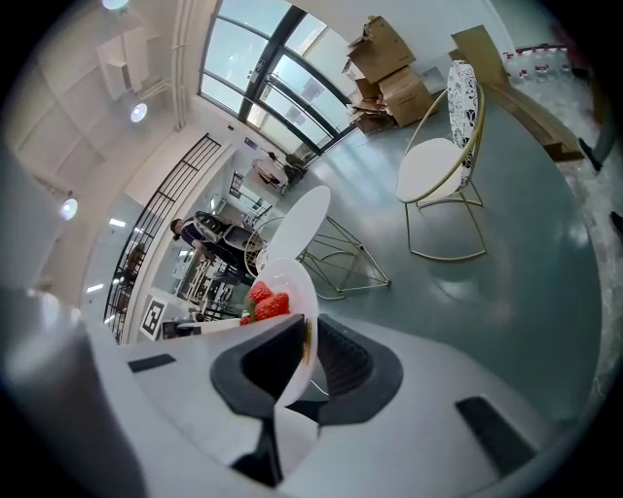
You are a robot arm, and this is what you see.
Relative to the camera, is the surface at x=200, y=298 nearer than the surface at x=253, y=217?
=> Yes.
How far is the surface at x=411, y=169 from me, looking through this camera? (Unit: meters) Tell me briefly.
=> Seen from the camera, the surface at x=411, y=169 lies at a depth of 0.56m.
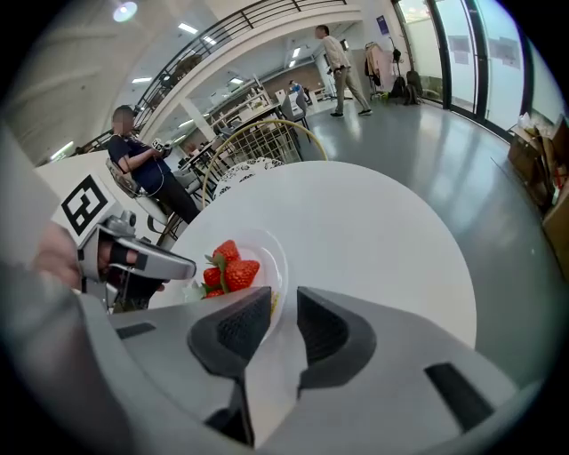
Relative to the camera, is the surface at x=392, y=212 nearer than the surface at x=203, y=117?
=> Yes.
How far is the surface at x=283, y=248 from me, looking through this camera? (Unit: meters) Tell me briefly.
=> Seen from the camera, the surface at x=283, y=248 lies at a depth of 0.16m.
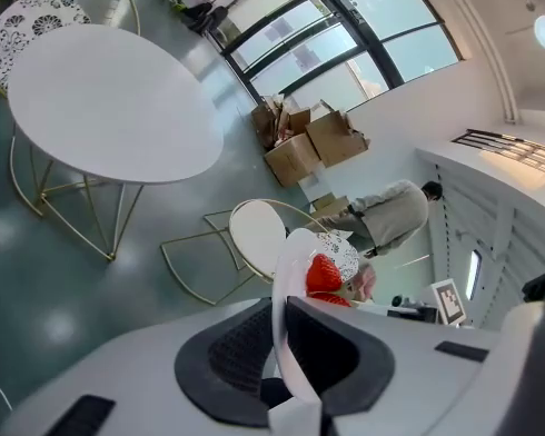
Relative to the camera, is the surface at x=293, y=97 nearer than the surface at x=210, y=75?
=> No.
How far is the surface at x=324, y=191 from me, looking through this camera? (Unit: meters) Tell me briefly.
=> Seen from the camera, the surface at x=324, y=191 lies at a depth of 3.18m.
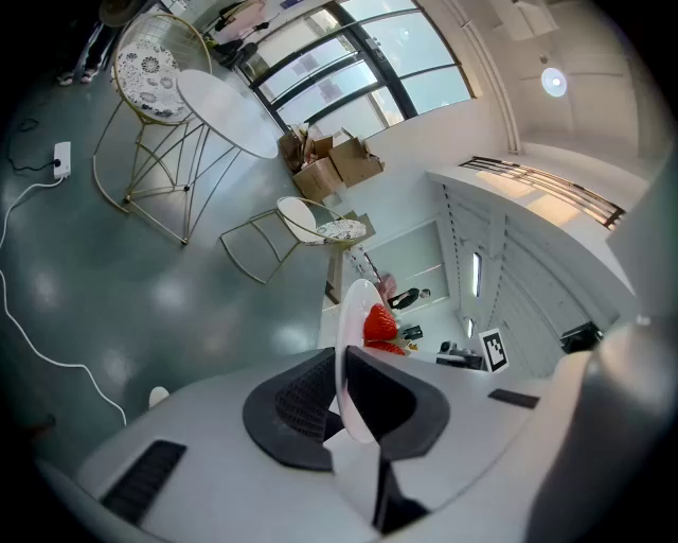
Relative to the camera, is the surface at x=463, y=257 nearer than the surface at x=392, y=124?
=> No.
How far is the surface at x=250, y=316 from me, looking through this camera? (Unit: meters) Tell me briefly.
=> Seen from the camera, the surface at x=250, y=316 lies at a depth of 0.89m.
